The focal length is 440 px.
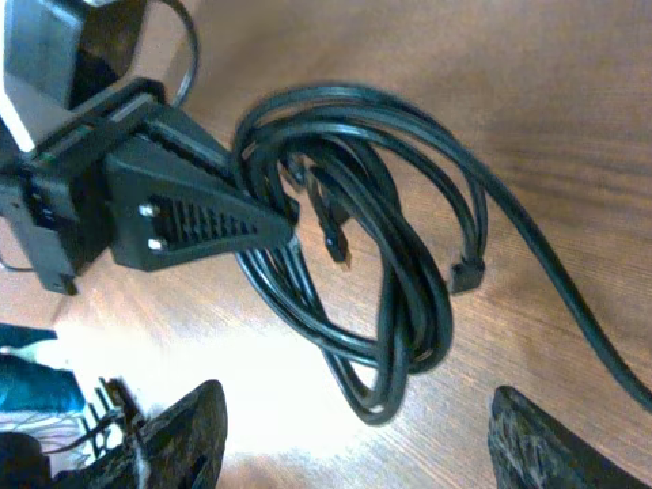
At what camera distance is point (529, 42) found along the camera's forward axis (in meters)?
0.290

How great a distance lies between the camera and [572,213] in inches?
9.11

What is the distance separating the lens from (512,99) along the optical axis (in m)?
0.284

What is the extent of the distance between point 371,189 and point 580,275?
0.134 meters

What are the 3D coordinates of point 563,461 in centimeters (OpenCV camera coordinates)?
(3.4, 3.1, 6.0)

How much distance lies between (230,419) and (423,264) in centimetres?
29.6

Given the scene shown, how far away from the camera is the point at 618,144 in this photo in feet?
0.739

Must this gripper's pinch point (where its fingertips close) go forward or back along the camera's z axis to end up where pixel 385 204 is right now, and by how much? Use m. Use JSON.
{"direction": "forward", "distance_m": 0.063}

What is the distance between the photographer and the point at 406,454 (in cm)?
25.7

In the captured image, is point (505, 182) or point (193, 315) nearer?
point (505, 182)

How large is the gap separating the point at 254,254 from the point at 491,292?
0.137m

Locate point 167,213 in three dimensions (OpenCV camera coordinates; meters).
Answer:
(-0.071, -0.014, 0.206)

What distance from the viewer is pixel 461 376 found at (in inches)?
9.77

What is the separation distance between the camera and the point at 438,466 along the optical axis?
0.241 metres

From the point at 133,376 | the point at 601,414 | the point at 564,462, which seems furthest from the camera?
the point at 133,376

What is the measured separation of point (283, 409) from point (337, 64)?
0.333 metres

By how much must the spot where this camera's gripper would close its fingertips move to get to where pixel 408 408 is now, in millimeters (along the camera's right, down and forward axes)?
(43, 66, 172)

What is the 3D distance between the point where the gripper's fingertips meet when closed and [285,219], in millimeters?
120

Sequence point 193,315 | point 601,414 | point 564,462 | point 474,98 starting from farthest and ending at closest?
point 193,315 > point 474,98 > point 601,414 > point 564,462

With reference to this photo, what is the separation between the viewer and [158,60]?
831 mm

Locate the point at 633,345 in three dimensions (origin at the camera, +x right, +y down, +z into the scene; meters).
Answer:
(0.143, 0.047, 0.192)

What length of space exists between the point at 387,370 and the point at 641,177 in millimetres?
168

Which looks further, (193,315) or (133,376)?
(133,376)

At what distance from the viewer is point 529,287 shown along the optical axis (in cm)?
23.6

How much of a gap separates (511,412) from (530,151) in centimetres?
22.4

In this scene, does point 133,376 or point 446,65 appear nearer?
point 446,65

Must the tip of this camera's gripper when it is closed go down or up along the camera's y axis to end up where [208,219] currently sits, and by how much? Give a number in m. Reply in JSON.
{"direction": "up", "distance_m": 0.046}
